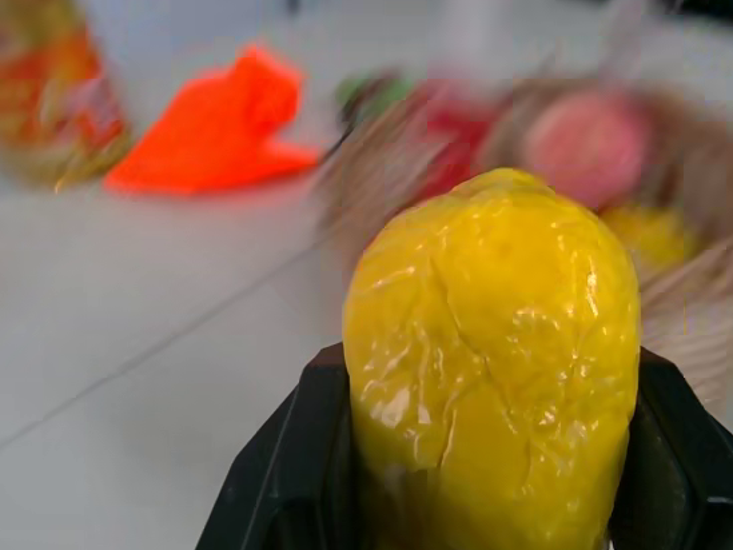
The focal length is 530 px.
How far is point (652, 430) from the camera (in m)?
0.07
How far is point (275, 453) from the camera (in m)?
0.06
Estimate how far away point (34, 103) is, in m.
0.37
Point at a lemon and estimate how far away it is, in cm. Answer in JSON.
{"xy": [492, 395], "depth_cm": 6.4}
